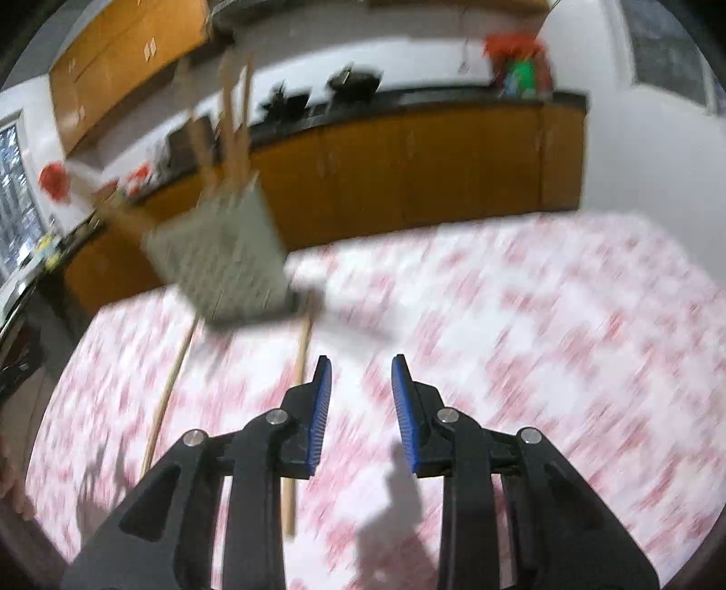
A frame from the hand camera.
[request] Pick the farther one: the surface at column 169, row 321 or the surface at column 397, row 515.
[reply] the surface at column 169, row 321
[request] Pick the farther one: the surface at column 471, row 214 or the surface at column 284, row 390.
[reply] the surface at column 471, row 214
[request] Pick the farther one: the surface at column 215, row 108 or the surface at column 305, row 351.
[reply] the surface at column 215, row 108
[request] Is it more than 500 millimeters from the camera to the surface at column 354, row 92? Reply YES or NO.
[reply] YES
